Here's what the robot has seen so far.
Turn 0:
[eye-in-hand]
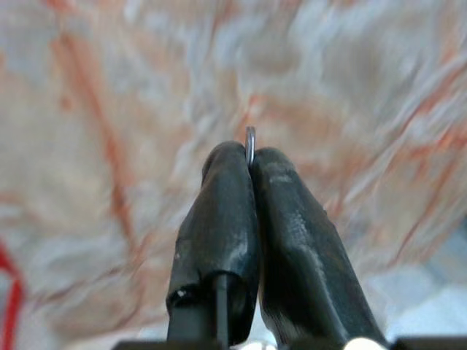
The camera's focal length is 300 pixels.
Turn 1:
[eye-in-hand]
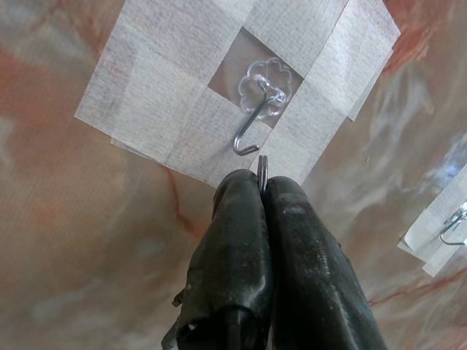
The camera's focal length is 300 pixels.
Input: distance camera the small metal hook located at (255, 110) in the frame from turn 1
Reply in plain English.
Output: 11.3 centimetres.
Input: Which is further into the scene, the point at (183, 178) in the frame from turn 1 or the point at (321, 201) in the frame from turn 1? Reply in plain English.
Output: Looks like the point at (321, 201) in the frame from turn 1.
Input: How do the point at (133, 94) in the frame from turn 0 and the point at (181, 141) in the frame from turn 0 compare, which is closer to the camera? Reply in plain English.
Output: The point at (133, 94) in the frame from turn 0 is the nearer one.
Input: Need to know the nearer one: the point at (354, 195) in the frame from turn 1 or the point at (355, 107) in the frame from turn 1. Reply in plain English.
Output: Pretty sure it's the point at (355, 107) in the frame from turn 1.
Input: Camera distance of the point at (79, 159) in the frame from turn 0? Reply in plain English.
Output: It's about 28.7 centimetres away.
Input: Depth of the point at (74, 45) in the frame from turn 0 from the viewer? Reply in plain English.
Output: The camera is 23.5 centimetres from the point at (74, 45) in the frame from turn 0.
